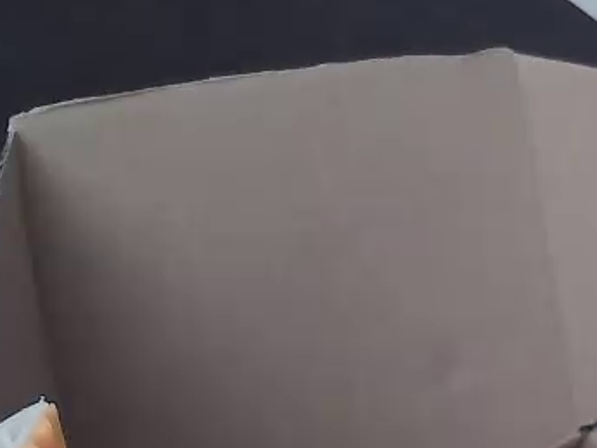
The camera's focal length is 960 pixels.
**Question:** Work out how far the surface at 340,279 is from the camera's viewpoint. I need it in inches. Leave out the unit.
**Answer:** 9.8

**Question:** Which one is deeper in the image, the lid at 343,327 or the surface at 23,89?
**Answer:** surface at 23,89

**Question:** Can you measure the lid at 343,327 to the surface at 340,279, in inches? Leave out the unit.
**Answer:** 0.5

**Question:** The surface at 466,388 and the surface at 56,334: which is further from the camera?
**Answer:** surface at 466,388

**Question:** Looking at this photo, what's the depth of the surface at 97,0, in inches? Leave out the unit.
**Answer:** 24.2

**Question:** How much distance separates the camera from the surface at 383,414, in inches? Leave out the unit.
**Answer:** 9.9

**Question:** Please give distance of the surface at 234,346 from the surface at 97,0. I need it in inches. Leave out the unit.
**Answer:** 17.4

